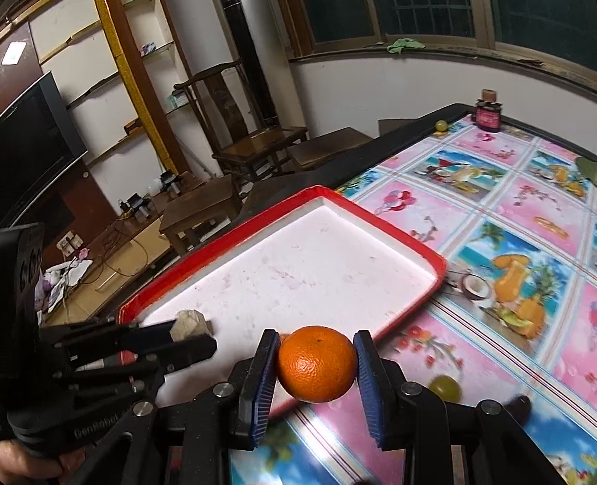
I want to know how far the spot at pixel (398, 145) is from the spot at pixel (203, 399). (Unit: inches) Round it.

Looks like 19 inches.

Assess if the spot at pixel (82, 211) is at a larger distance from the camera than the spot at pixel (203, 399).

Yes

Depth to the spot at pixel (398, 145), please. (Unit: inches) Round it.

The camera is 18 inches from the spot at pixel (398, 145).

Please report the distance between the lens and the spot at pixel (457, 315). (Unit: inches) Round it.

8 inches from the camera.

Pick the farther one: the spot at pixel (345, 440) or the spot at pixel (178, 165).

the spot at pixel (178, 165)

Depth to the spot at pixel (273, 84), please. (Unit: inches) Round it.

Roughly 67 inches.

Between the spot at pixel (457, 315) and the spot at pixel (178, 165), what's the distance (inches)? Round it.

Estimated: 79 inches.

